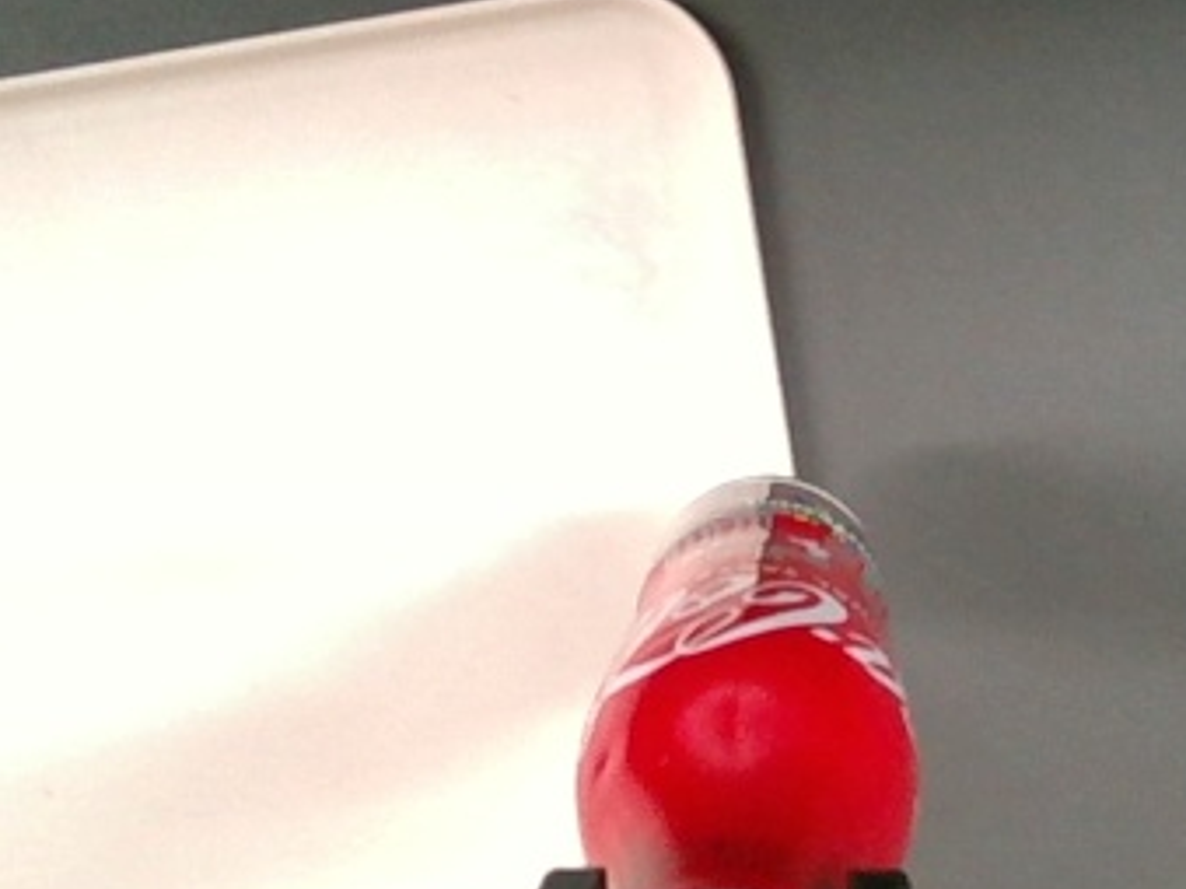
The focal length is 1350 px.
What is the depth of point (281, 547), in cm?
38.9
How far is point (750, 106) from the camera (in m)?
0.367
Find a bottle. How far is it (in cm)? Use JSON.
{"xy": [750, 747], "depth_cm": 17.0}
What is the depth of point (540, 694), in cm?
39.8
